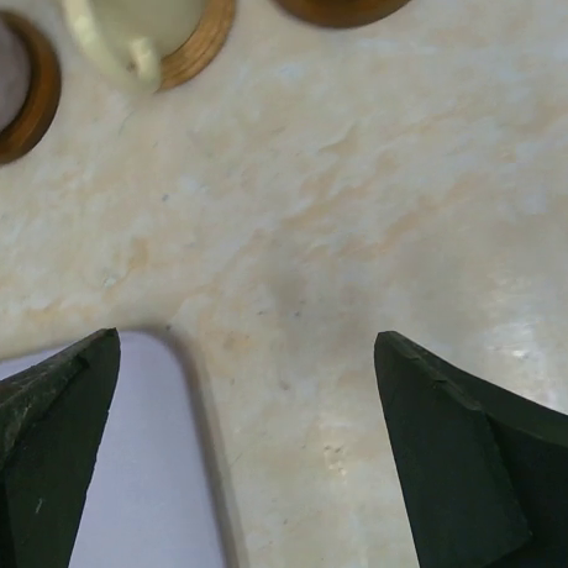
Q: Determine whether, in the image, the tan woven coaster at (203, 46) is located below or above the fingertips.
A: Above.
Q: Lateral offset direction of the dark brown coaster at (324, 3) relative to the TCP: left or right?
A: Right.
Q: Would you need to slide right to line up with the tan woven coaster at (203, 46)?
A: No.
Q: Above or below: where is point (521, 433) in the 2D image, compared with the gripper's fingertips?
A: Below.
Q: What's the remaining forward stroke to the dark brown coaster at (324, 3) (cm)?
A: 20.9 cm.
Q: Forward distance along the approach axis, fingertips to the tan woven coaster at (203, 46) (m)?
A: 0.215 m.
